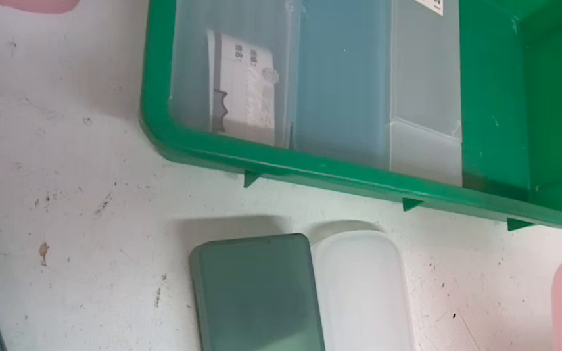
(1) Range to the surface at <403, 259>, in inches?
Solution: 13.0 in.
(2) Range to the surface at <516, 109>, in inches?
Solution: 16.9 in.
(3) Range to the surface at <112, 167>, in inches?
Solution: 10.8 in.
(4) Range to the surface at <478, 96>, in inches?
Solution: 16.2 in.
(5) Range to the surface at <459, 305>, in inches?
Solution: 13.3 in.
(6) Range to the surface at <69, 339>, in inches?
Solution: 9.6 in.
